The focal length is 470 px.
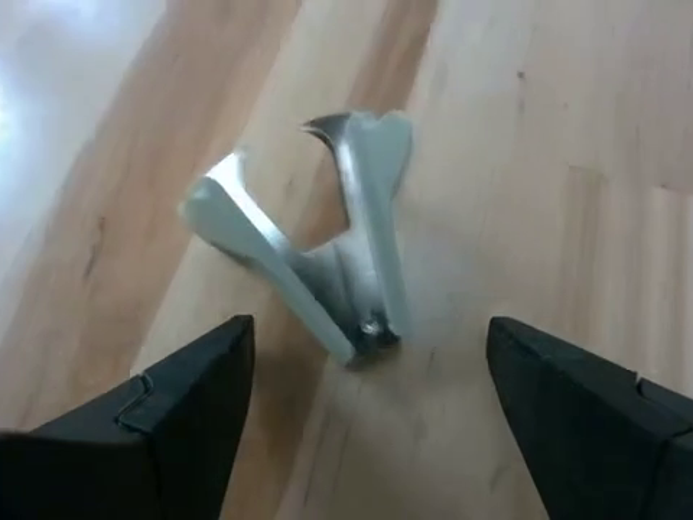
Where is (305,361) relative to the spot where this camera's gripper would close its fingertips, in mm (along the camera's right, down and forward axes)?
(-16, 4, 3)

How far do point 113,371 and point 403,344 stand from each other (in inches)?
2.79

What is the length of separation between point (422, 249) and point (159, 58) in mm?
103

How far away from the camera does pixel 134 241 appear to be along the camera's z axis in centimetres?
12.4

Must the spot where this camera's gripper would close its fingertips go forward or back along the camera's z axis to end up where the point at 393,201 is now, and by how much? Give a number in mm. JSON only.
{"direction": "forward", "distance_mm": 18}

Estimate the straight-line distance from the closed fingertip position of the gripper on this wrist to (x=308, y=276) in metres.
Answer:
0.023

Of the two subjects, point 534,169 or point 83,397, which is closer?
point 83,397

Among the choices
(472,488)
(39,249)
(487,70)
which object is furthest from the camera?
(487,70)

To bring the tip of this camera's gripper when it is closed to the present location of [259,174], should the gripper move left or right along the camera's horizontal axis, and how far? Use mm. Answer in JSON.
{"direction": "left", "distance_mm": 31}

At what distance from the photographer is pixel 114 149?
134mm

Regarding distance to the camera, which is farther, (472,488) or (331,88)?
(331,88)

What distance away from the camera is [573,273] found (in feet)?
0.397

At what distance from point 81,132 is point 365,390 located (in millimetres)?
112

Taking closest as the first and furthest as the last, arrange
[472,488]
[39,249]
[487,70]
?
[472,488] → [39,249] → [487,70]

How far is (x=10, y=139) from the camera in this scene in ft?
0.445

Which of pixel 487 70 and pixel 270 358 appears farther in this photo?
pixel 487 70

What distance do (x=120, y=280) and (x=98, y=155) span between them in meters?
0.041

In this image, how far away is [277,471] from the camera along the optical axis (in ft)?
0.340

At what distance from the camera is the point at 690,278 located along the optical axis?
0.396 feet

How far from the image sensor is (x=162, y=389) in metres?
0.068

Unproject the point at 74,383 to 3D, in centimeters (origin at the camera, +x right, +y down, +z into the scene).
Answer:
(-6.6, 3.0, 11.0)

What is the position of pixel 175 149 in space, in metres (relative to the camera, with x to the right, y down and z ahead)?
(-0.050, -0.032, 0.134)

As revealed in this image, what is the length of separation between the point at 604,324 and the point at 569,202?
34 mm

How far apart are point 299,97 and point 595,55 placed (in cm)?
9.3

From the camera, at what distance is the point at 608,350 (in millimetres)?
114

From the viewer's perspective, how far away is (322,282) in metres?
0.101

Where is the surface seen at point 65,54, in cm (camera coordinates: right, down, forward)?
(-9.1, -6.7, 14.7)
